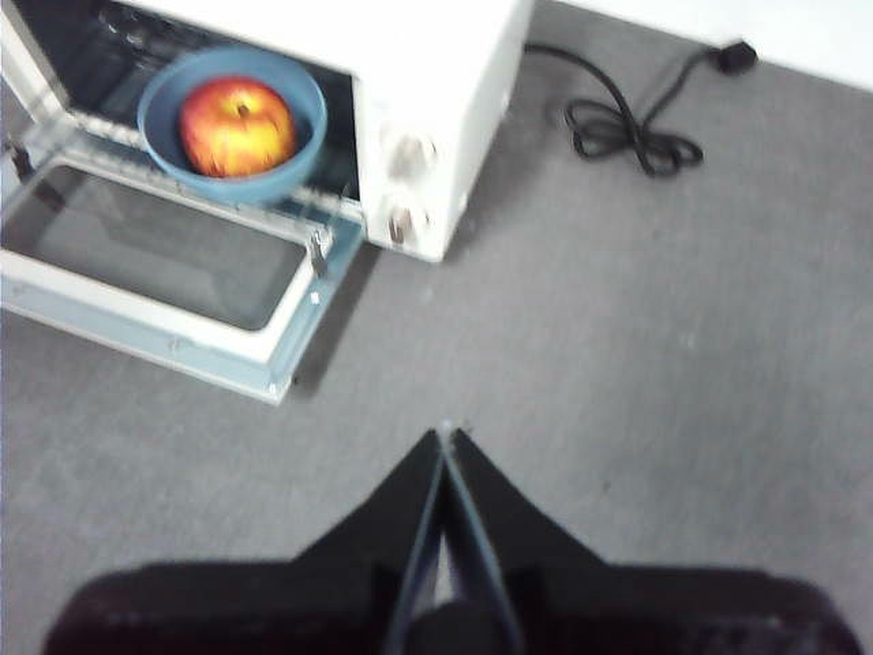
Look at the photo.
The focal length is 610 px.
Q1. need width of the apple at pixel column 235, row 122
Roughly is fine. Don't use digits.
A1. seven centimetres

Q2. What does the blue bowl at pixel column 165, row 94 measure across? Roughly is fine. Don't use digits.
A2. eleven centimetres

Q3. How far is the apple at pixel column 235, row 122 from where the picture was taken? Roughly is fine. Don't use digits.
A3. thirty-nine centimetres

